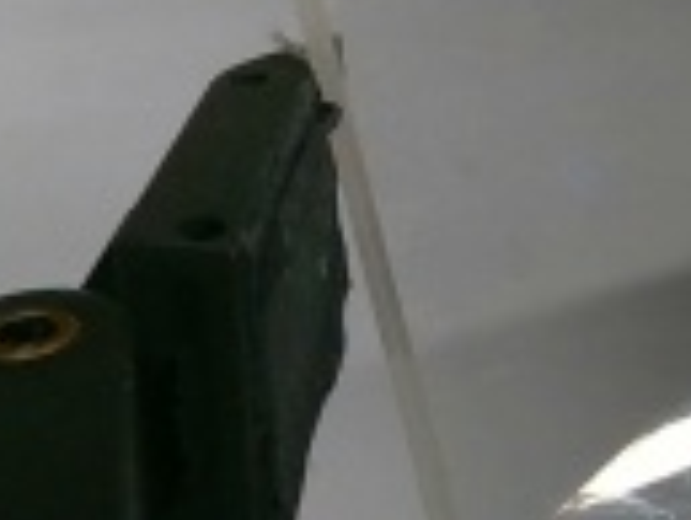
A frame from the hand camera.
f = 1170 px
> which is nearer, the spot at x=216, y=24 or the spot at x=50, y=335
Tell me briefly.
The spot at x=50, y=335, it seems.
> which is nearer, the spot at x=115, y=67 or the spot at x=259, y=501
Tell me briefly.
The spot at x=259, y=501, it seems.
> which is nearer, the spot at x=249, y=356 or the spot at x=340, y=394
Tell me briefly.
The spot at x=249, y=356, it seems.
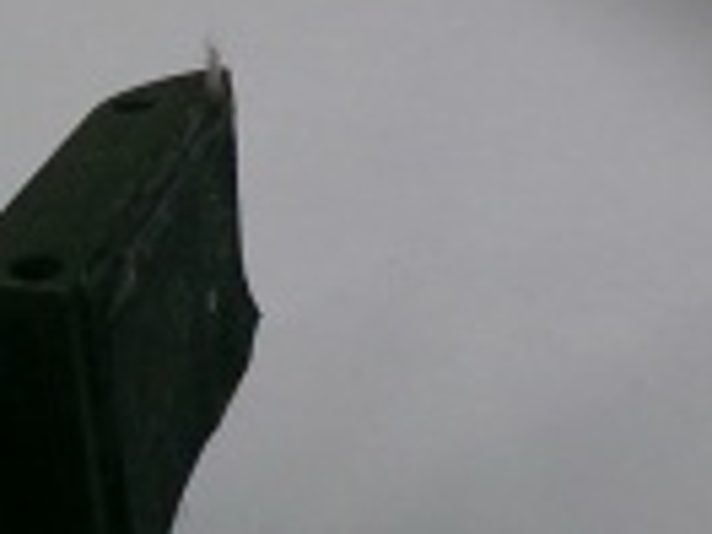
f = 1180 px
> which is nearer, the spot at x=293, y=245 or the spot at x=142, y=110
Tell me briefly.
The spot at x=142, y=110, it seems.
